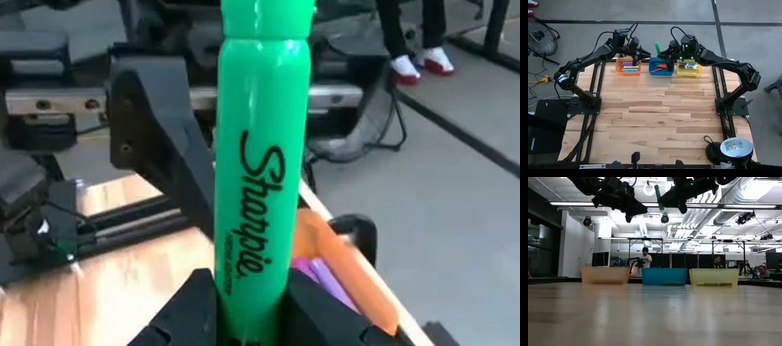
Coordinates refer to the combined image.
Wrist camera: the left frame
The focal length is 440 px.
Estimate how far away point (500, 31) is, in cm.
265.4
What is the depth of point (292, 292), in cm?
9.0
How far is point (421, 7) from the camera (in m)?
3.05
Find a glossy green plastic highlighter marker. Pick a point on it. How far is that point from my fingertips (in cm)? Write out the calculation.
Where the fingertips would meet: pixel (249, 286), depth: about 10.9 cm
Glossy green plastic highlighter marker: pixel (257, 244), depth: about 8.4 cm
Ahead = object depth - fingertip depth = 8.4 - 10.9 = -2.5 cm
Right of the fingertips: about -0.1 cm
Down from the fingertips: about -1.2 cm
Total distance = sqrt(ahead^2 + right^2 + down^2) = sqrt((-2.5)^2 + (-0.1)^2 + (-1.2)^2) = 2.8 cm
